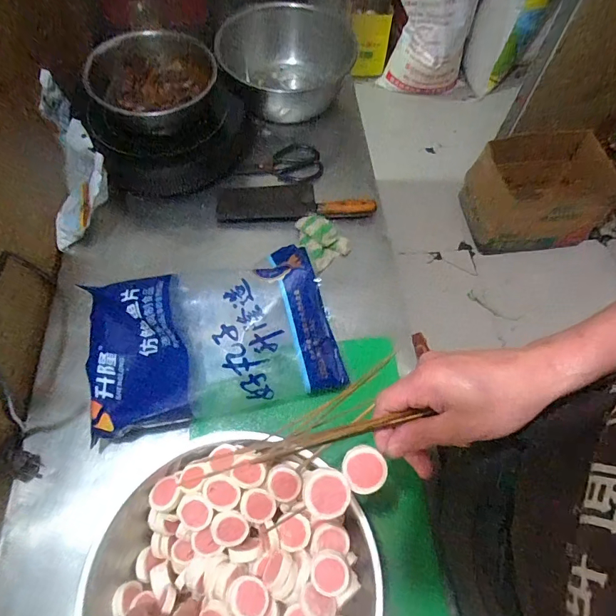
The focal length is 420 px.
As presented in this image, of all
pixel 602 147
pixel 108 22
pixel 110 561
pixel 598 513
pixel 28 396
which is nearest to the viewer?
pixel 598 513

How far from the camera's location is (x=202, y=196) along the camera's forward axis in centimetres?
82.4

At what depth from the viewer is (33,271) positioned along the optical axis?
67.8 cm

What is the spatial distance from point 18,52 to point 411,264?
1401 mm

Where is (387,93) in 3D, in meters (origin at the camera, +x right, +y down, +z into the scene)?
(0.424, -1.146, 2.220)

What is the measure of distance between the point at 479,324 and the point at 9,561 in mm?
1512

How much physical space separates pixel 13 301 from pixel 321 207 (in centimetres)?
52.8

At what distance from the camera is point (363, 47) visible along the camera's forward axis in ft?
6.683

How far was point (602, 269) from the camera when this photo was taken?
5.171 ft

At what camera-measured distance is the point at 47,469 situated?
1.941 ft

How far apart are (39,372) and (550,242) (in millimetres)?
1834

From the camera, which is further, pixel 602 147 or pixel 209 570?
pixel 602 147

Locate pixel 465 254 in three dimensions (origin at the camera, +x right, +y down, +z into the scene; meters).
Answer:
(0.671, -0.230, 1.777)

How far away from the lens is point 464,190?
1.709 m

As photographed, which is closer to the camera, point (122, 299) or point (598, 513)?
point (598, 513)

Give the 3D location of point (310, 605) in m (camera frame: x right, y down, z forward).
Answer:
(0.003, 0.303, 0.424)

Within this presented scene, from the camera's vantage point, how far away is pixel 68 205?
2.409 ft

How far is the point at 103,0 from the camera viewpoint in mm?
793

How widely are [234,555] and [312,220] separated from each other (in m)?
0.545

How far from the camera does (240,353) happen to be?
570 millimetres

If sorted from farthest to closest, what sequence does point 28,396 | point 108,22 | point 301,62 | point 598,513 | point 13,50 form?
point 301,62, point 108,22, point 13,50, point 28,396, point 598,513

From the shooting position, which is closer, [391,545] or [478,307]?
[391,545]

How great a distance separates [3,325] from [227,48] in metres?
0.755
